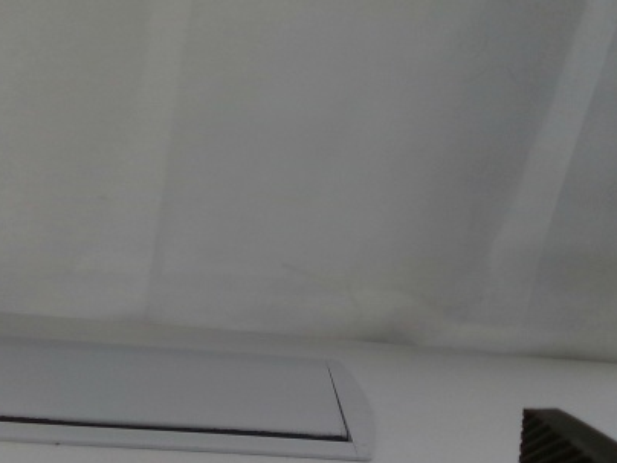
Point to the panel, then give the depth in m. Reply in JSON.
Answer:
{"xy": [107, 398], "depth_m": 0.450}

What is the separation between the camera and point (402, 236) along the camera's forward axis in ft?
1.848

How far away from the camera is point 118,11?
0.459 metres

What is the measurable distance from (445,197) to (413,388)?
0.151m

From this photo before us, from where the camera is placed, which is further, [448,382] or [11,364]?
[448,382]

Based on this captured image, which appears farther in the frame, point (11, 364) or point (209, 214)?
point (209, 214)

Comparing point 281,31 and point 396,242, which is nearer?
point 281,31

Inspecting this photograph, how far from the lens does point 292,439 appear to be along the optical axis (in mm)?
445

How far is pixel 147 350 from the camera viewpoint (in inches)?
20.14

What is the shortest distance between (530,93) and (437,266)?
0.155 m

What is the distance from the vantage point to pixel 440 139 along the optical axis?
20.91 inches

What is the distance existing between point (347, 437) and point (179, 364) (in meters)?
0.132

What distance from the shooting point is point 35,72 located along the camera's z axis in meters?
0.472

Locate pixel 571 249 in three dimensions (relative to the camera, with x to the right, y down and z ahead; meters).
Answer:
(0.222, 0.015, 0.595)

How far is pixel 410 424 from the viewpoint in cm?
48.4

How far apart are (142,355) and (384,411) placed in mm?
179

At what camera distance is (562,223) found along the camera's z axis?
0.585m

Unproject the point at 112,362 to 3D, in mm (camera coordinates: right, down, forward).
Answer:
(-139, 93, 488)
